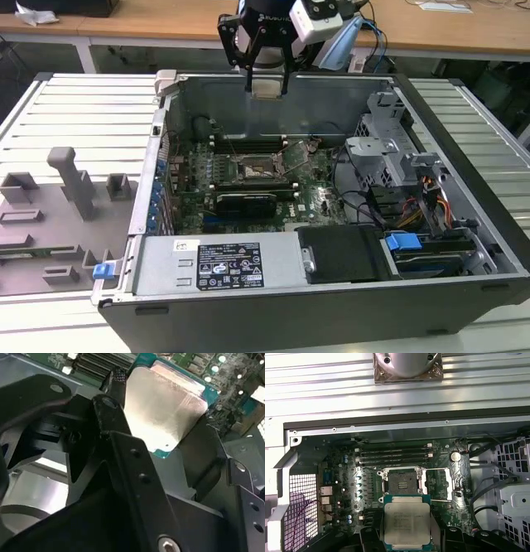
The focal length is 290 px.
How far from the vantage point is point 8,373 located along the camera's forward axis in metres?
0.298

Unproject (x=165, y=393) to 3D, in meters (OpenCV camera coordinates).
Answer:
(0.016, -0.028, 0.139)

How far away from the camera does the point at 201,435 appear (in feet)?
0.467

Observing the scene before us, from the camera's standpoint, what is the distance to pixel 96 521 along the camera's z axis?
0.233 ft

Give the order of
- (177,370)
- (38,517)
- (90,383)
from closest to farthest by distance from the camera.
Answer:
(177,370)
(90,383)
(38,517)

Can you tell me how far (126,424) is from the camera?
0.336 ft

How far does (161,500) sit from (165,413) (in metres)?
0.078

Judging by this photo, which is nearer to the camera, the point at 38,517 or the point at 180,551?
the point at 180,551

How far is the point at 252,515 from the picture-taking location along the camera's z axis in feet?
0.288

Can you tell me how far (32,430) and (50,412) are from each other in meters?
0.010

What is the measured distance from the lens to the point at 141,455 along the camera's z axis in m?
0.087

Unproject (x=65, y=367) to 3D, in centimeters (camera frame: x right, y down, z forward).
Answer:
(-7.5, -9.4, 31.8)

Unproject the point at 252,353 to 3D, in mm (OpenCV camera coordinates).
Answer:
(131, -108, 305)

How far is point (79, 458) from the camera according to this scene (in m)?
0.108

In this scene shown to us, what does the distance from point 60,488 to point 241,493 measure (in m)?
0.366

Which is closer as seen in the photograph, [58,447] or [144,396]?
[58,447]

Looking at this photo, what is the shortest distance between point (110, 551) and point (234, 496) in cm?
4.9

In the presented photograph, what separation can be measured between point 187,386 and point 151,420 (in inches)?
1.01

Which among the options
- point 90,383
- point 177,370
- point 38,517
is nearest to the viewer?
point 177,370

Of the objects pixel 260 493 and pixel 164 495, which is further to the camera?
pixel 260 493

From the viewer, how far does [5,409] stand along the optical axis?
8.1cm

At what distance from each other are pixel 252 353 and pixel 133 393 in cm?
22.6

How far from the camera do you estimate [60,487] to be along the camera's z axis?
0.432 metres
